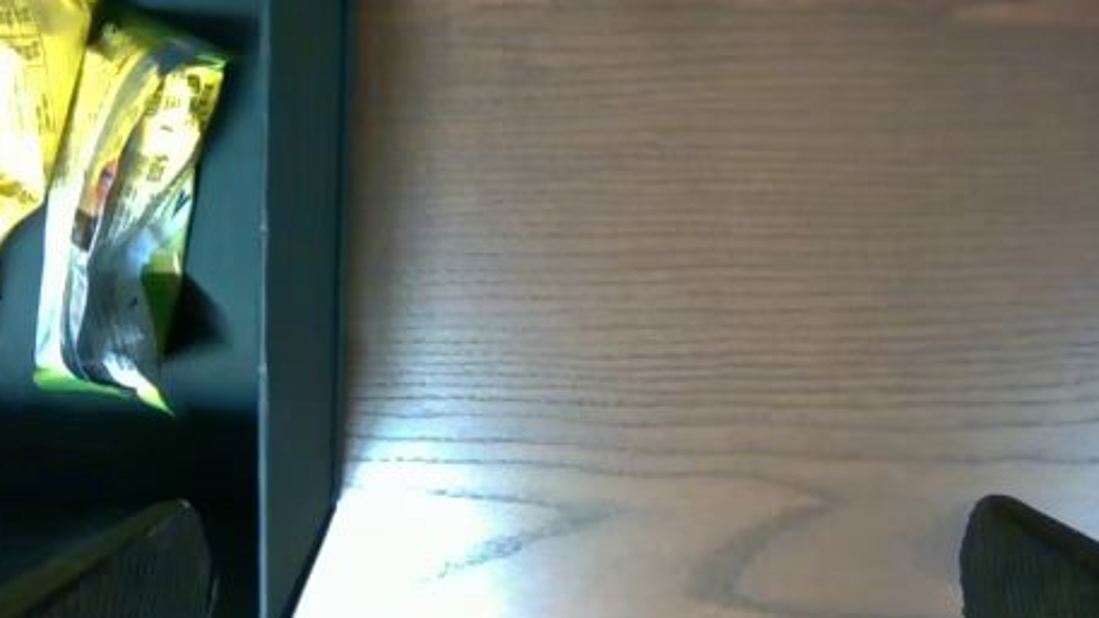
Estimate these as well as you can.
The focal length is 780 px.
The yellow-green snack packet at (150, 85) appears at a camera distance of 21.6cm.
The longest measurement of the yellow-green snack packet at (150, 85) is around 11.0cm.
